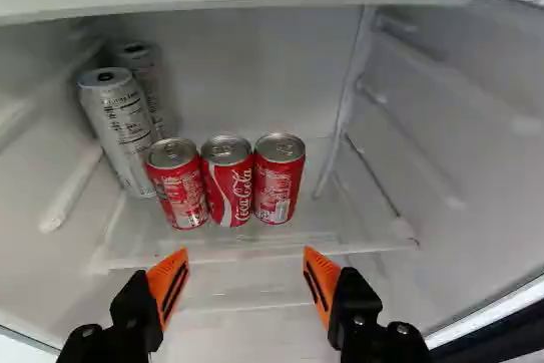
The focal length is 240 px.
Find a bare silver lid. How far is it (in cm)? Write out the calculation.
Location: (278, 146)
Edges: (255, 147), (305, 147)
Size in pixels = 305 - 255 = 50 px
True size ≈ 5.4 cm
Depth = focal length · true size / size in pixels = 240 · 5.4 / 50 = 25.9 cm
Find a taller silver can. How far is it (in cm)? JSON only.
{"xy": [112, 101], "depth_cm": 24.7}
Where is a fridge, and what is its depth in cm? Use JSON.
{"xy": [411, 72], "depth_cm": 28.2}
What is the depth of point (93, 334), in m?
0.11
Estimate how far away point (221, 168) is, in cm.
26.0
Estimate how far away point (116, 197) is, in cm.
34.5
